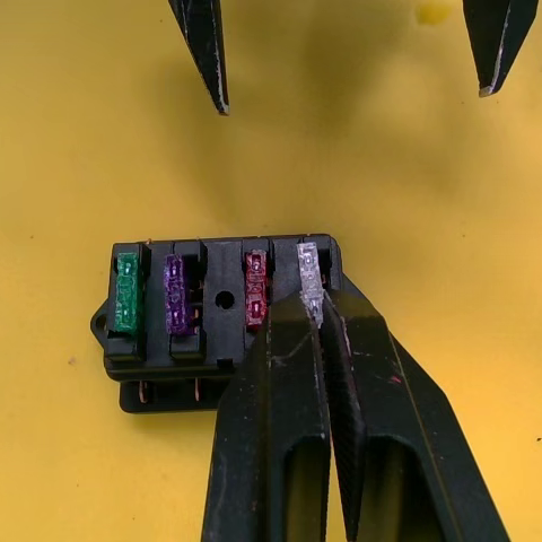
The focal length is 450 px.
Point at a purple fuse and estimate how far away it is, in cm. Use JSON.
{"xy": [175, 296], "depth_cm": 12.2}
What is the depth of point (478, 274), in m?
0.15
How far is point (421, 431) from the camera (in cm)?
6.0
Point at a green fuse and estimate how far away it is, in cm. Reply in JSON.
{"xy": [125, 296], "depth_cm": 12.1}
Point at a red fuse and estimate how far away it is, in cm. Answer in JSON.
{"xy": [254, 276], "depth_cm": 12.4}
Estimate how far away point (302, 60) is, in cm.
17.0
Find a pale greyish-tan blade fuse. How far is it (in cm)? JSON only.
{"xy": [309, 268], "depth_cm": 10.8}
